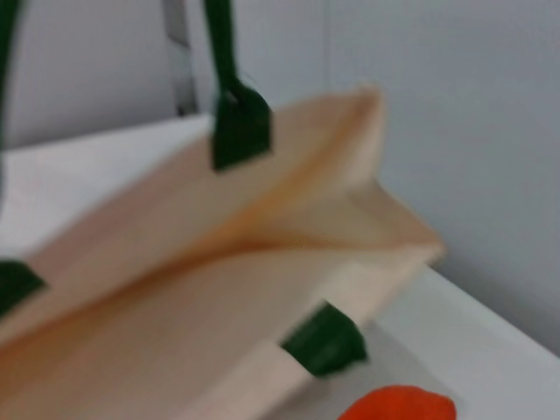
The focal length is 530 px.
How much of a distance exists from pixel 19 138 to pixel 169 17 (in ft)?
1.117

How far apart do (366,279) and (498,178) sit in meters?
0.174

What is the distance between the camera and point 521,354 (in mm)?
371

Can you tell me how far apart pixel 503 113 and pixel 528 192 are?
0.210ft

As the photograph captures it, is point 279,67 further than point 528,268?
Yes

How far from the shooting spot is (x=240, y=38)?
744mm

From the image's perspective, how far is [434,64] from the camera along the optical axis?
45.7 cm

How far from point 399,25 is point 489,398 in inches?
12.55

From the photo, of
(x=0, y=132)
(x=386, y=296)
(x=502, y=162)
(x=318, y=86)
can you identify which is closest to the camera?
(x=386, y=296)

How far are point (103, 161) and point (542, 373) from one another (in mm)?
575

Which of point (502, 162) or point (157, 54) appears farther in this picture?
point (157, 54)

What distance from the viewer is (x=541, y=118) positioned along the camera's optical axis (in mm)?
387

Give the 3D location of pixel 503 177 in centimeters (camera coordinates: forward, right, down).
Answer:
(42.9, 17.5, -2.7)

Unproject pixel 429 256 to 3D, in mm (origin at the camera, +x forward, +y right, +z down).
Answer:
(327, 88, 28)

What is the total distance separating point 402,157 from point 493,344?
0.209 meters

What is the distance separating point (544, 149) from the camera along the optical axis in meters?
0.391

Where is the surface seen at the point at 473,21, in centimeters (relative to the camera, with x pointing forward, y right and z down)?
(41.2, 14.5, -14.6)

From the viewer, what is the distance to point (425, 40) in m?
0.458

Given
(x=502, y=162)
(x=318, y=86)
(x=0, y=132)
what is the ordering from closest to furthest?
1. (x=502, y=162)
2. (x=318, y=86)
3. (x=0, y=132)

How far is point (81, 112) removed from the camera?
855 millimetres

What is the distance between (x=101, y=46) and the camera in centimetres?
83.2

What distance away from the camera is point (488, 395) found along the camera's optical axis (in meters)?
0.341
